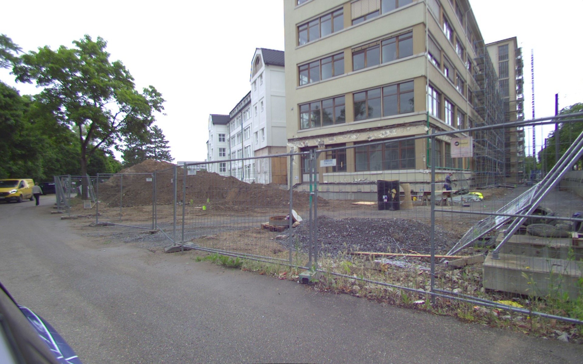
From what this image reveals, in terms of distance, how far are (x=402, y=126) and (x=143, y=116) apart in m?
19.2

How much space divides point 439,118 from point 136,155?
7230cm

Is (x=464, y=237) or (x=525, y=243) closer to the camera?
(x=525, y=243)

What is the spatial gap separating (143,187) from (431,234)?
20.7 m

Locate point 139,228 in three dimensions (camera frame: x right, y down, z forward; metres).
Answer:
(-5.00, 1.58, 10.30)

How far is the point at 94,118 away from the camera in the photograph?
19405 mm

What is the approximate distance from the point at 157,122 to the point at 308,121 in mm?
16103

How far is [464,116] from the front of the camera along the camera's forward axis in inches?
1416

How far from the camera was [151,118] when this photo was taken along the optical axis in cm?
2089

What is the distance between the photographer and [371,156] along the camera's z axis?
2974 centimetres

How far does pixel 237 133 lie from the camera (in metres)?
72.3

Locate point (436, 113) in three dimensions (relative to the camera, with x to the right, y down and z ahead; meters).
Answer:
(12.87, -5.64, 26.02)

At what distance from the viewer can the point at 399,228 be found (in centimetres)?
697

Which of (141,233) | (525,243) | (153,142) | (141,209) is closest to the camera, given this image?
(525,243)

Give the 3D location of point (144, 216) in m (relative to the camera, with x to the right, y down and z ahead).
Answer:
(-6.86, 1.67, 14.60)

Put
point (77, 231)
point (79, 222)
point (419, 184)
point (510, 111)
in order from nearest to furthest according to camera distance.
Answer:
point (77, 231) < point (79, 222) < point (419, 184) < point (510, 111)

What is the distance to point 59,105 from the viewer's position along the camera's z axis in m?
23.0

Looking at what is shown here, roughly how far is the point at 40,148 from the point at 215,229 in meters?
28.4

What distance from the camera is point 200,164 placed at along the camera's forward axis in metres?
6.53

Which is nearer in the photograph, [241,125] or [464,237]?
[464,237]

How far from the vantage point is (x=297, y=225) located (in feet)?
27.8

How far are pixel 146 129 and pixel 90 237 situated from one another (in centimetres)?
1562

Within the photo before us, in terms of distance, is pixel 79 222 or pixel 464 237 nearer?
pixel 464 237
